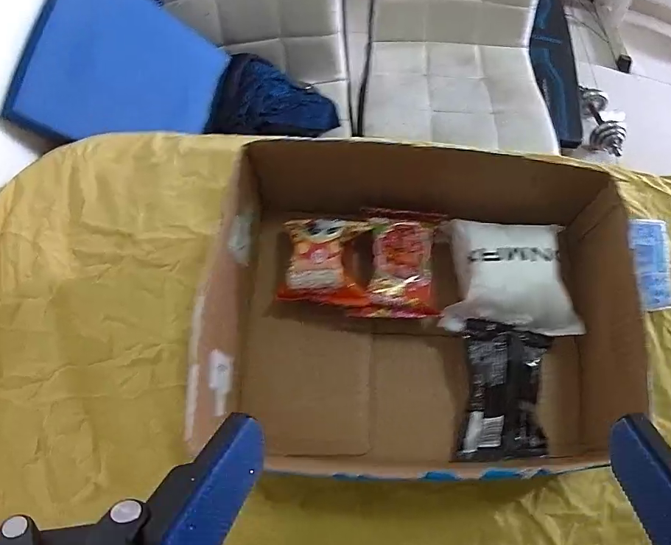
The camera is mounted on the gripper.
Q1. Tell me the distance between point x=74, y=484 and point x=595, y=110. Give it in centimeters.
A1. 167.8

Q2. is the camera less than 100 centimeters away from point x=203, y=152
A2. yes

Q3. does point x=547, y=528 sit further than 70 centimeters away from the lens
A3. no

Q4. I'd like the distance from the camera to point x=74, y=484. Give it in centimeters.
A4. 36.2

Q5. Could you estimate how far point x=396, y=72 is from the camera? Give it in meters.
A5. 0.948

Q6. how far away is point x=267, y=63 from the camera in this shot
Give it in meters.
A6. 0.882

